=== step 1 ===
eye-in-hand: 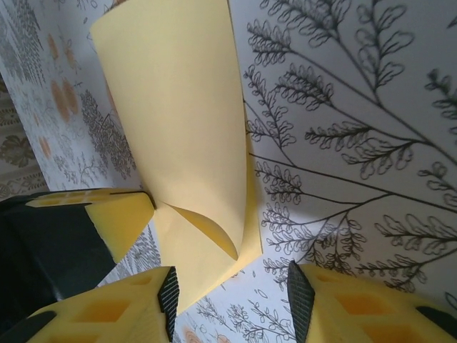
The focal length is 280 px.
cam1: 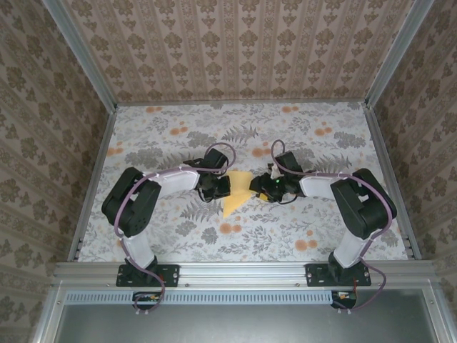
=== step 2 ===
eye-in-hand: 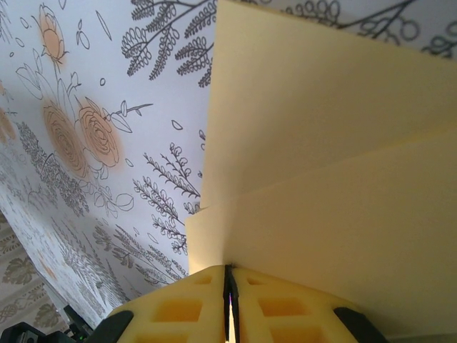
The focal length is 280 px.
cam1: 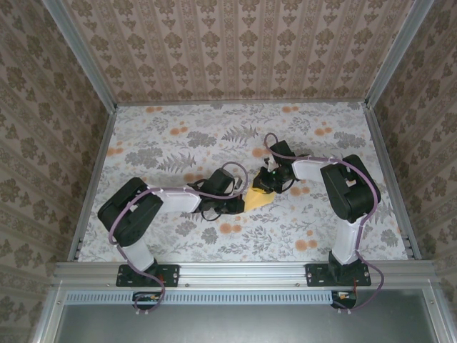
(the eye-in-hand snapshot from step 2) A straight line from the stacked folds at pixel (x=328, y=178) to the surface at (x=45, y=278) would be 68.3cm long.
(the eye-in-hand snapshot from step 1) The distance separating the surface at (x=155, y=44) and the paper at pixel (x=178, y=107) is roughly 2.7cm.
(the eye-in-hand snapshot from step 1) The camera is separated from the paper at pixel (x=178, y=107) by 11.8cm.
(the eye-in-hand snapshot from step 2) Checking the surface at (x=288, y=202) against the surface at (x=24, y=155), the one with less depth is the surface at (x=288, y=202).
